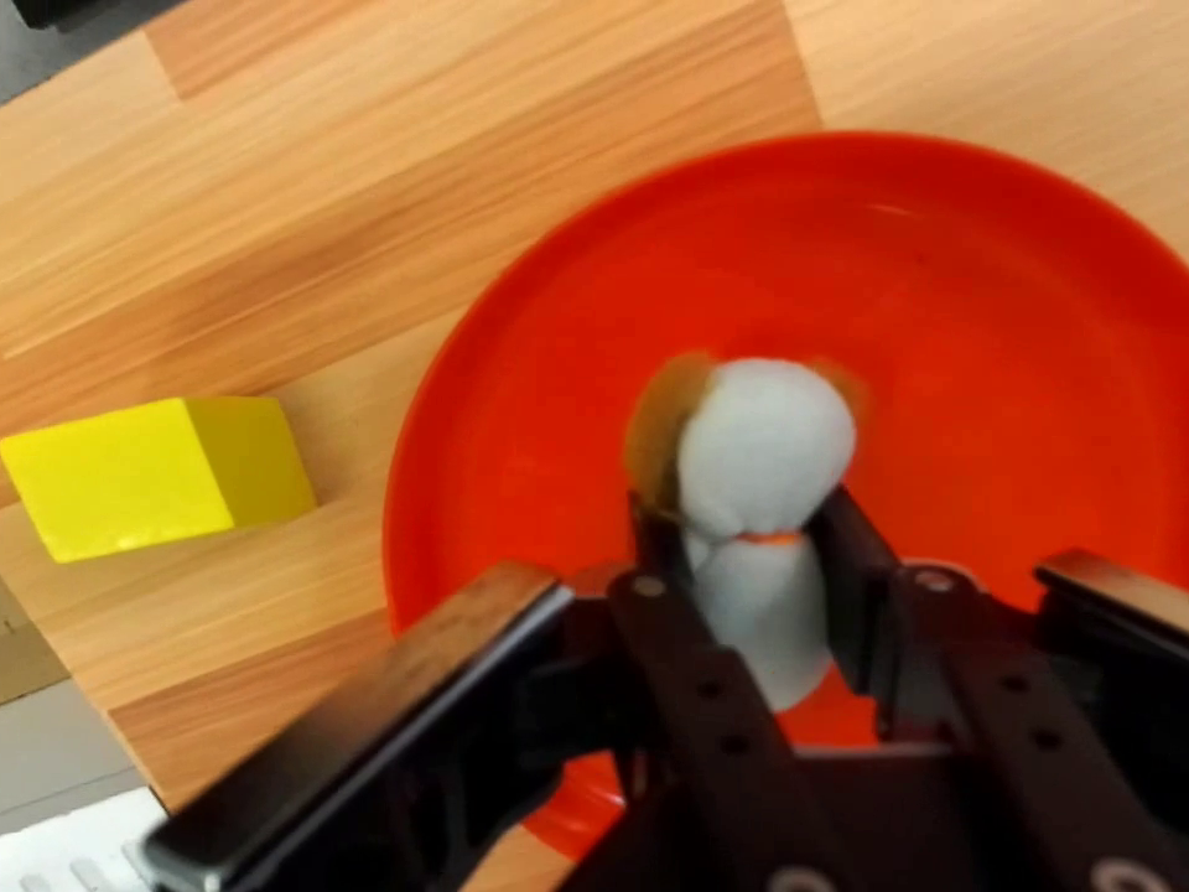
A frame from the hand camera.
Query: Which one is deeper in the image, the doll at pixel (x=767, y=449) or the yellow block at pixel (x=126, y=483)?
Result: yellow block
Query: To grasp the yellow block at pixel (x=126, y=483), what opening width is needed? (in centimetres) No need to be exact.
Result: 3
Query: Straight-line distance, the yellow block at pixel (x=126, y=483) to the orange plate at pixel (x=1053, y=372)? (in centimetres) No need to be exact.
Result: 19
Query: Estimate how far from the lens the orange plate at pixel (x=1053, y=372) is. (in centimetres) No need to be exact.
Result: 19
